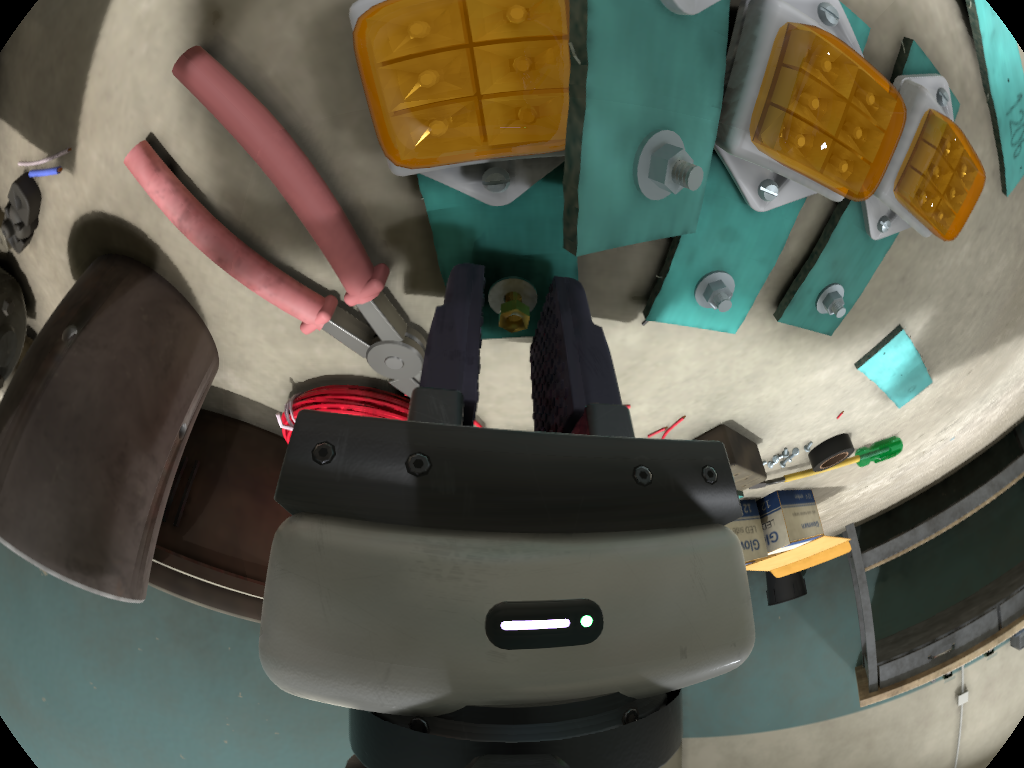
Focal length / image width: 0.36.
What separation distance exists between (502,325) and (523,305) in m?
0.010

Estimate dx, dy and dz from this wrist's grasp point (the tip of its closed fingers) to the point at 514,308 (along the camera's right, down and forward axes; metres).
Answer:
(0.002, 0.000, -0.008)

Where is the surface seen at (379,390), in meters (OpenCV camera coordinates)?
(-0.072, 0.004, 0.190)

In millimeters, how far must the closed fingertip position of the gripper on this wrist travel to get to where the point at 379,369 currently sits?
71

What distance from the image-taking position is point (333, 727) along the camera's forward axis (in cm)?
59.0

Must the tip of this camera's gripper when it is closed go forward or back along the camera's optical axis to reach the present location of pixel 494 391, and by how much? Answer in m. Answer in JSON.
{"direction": "forward", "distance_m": 0.069}

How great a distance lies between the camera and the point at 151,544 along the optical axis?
104 millimetres

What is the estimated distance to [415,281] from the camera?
138 mm

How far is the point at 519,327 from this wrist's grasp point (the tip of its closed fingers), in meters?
0.007

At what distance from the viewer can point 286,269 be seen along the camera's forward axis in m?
0.127

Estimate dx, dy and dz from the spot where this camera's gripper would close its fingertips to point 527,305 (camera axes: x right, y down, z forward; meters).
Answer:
(0.007, -0.004, 0.006)

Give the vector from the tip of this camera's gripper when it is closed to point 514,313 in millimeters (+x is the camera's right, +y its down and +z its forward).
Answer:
(2, 2, -7)

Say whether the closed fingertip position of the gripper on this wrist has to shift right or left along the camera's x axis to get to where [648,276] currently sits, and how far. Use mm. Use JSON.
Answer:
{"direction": "right", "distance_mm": 55}

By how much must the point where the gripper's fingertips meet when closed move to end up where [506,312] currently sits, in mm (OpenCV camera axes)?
(-1, 2, -7)

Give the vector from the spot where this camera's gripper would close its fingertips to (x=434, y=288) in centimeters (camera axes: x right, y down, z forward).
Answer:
(-3.0, -1.2, 1.2)

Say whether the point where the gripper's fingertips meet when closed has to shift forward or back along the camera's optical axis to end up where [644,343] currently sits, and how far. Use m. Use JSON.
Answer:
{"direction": "forward", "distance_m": 0.039}

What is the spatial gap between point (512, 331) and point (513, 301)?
0.036 ft

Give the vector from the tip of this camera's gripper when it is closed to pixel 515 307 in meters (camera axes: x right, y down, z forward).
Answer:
(0.002, 0.000, -0.008)

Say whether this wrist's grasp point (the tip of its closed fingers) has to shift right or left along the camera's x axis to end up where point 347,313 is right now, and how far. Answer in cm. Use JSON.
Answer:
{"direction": "left", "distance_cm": 7.0}
